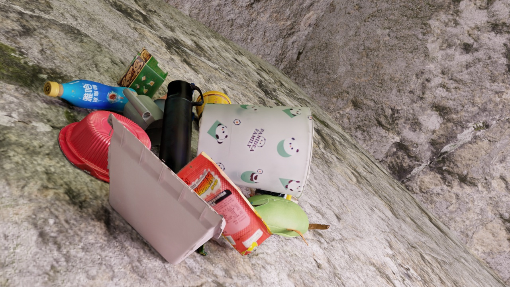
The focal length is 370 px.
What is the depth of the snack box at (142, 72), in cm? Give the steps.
Edges: (146, 49), (121, 86)
Physical span parallel to the image plane: about 13.2 cm
Span in pixels = sqrt((146 - 121)^2 + (86 - 49)^2) = 45 px
Depth = focal length * physical span / span in pixels = 370 * 13.2 / 45 = 108.5 cm
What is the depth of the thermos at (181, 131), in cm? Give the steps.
Edges: (190, 83), (174, 172)
Physical span parallel to the image plane: about 20.3 cm
Span in pixels = sqrt((190 - 174)^2 + (172 - 83)^2) = 90 px
Depth = focal length * physical span / span in pixels = 370 * 20.3 / 90 = 83.5 cm
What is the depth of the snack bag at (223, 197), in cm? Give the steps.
Edges: (192, 159), (257, 246)
Physical span parallel to the image plane: about 21.0 cm
Span in pixels = sqrt((257 - 192)^2 + (246 - 159)^2) = 109 px
Depth = focal length * physical span / span in pixels = 370 * 21.0 / 109 = 71.3 cm
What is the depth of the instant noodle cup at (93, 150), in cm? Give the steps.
Edges: (74, 165), (130, 120)
Physical span parallel to the image plane: about 14.6 cm
Span in pixels = sqrt((130 - 74)^2 + (165 - 120)^2) = 72 px
Depth = focal length * physical span / span in pixels = 370 * 14.6 / 72 = 75.0 cm
